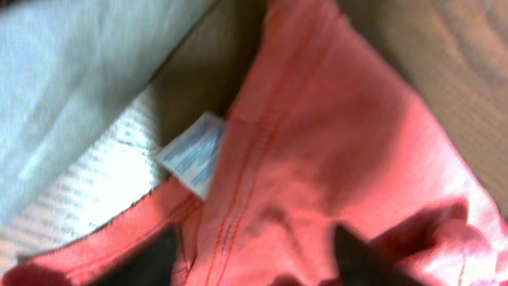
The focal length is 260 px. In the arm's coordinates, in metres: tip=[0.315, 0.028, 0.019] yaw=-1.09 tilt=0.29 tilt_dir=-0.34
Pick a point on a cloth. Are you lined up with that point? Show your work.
Cloth: at (339, 155)
Going straight down, the gripper lands at: (245, 210)
Error right in the picture ≈ 0.040 m
Error up in the picture ≈ 0.024 m
Picture right, in the arm's axes = (cos(yaw), sin(yaw)) = (cos(-1.09), sin(-1.09)) = (0.462, -0.887)
Picture up, in the arm's axes = (-sin(yaw), cos(yaw)) = (0.887, 0.462)
Move = error right · picture right + error up · picture up = 0.040 · (0.462, -0.887) + 0.024 · (0.887, 0.462) = (0.040, -0.024) m
Goal = tip + move = (0.315, 0.028) + (0.040, -0.024) = (0.355, 0.004) m
Distance to move = √(0.040² + (-0.024)²) = 0.047 m
Lined up (within 0.02 m)? 0.047 ≥ 0.02, so no
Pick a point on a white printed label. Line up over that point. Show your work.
White printed label: at (187, 157)
Going straight down, the gripper lands at: (245, 210)
Error right in the picture ≈ -0.024 m
Error up in the picture ≈ 0.021 m
Picture right, in the arm's axes = (cos(yaw), sin(yaw)) = (cos(-1.09), sin(-1.09)) = (0.462, -0.887)
Picture up, in the arm's axes = (-sin(yaw), cos(yaw)) = (0.887, 0.462)
Move = error right · picture right + error up · picture up = -0.024 · (0.462, -0.887) + 0.021 · (0.887, 0.462) = (0.008, 0.031) m
Goal = tip + move = (0.315, 0.028) + (0.008, 0.031) = (0.323, 0.059) m
Distance to move = √(0.008² + 0.031²) = 0.032 m
Lined up before moving (within 0.02 m)? 0.032 ≥ 0.02, so no
